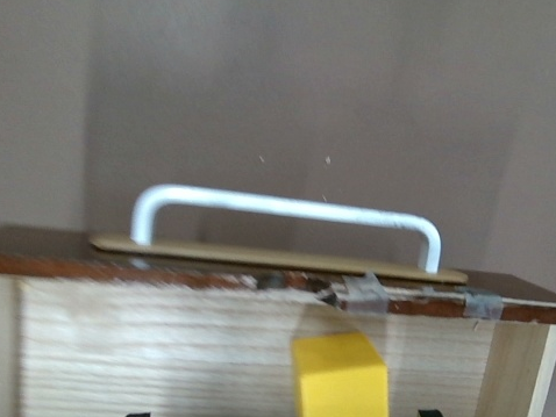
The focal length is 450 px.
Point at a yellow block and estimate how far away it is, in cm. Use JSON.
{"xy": [342, 392], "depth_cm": 24.3}
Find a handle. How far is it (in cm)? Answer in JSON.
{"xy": [290, 207], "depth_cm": 23.6}
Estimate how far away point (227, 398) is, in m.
0.287
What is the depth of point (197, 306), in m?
0.270
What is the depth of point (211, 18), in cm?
33.7
